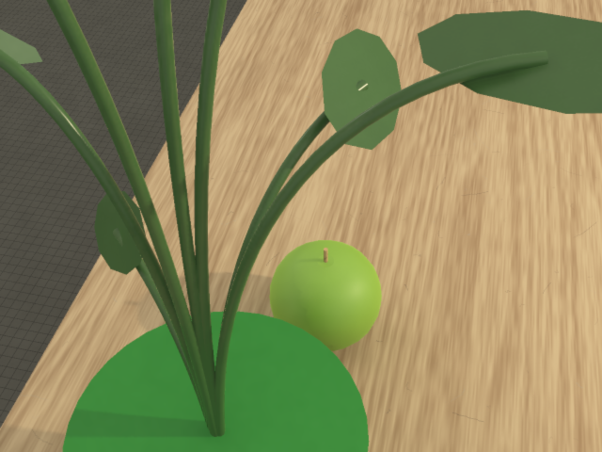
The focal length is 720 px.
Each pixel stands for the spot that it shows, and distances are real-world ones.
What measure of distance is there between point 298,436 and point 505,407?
0.179 m

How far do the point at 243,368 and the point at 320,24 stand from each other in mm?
491

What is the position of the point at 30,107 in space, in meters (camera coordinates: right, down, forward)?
(-0.739, -0.322, 1.966)

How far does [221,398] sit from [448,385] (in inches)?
7.95

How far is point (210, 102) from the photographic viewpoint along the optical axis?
183 millimetres

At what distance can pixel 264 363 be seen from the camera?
31.4 cm

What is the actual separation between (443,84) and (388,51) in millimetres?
97

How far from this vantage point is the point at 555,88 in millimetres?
171

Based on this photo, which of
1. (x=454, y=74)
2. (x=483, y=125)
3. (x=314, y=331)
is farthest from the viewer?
(x=483, y=125)

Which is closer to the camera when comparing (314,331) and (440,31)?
(440,31)

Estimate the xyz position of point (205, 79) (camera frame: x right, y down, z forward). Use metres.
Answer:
(-0.024, -0.036, 0.178)

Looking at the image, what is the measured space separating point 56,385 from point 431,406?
0.739 ft

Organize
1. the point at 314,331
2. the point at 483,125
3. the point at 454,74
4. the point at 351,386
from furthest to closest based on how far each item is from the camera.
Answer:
the point at 483,125 → the point at 314,331 → the point at 351,386 → the point at 454,74

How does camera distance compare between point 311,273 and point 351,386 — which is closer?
point 351,386

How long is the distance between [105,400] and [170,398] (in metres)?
0.027

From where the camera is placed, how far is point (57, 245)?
1604mm

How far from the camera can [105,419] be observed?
297 millimetres

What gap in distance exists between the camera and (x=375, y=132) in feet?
0.774

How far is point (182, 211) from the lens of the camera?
0.670ft

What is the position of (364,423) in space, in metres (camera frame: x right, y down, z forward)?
(0.026, 0.080, 0.293)

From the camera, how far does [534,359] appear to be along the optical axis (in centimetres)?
44.4

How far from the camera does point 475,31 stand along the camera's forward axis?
0.623 feet
